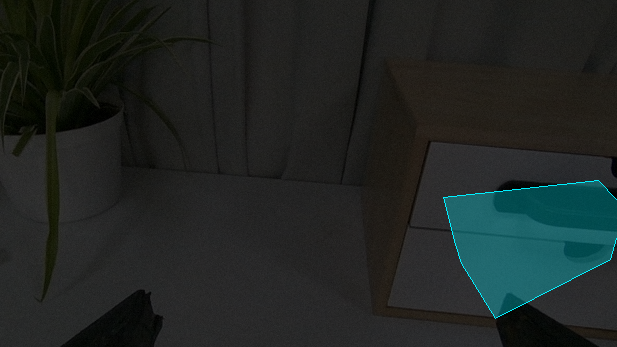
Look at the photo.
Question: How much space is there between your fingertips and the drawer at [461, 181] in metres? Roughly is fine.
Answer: 0.28m

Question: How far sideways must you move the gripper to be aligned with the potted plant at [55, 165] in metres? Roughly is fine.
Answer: left: 0.23m

